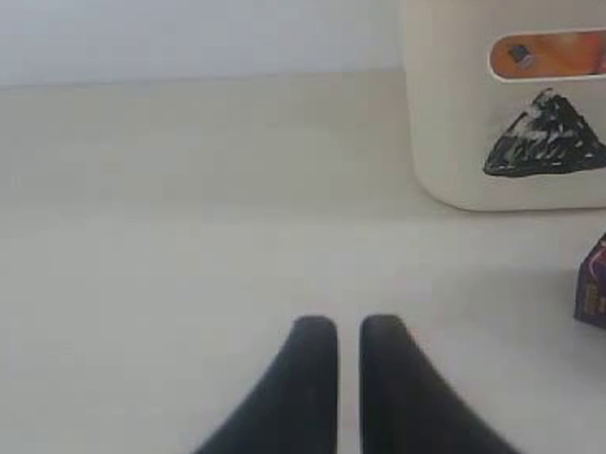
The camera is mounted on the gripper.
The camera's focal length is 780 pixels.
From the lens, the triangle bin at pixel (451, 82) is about 17 inches away.
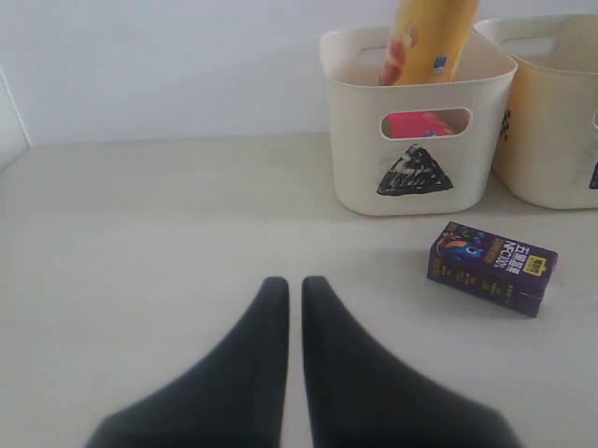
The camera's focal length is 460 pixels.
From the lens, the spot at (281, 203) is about 21 inches away.
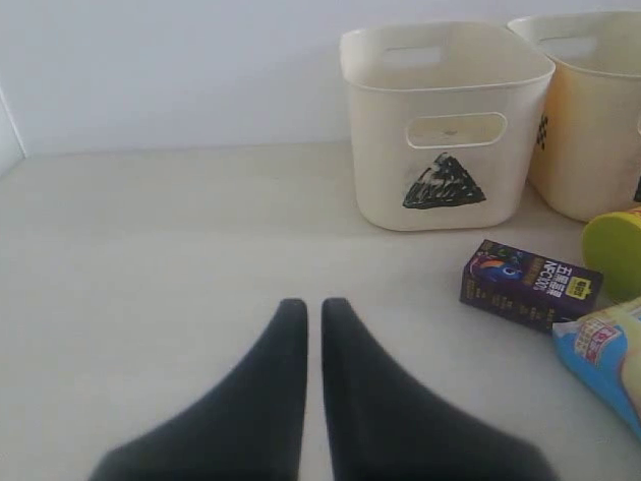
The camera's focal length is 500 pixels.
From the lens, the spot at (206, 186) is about 24 inches away.
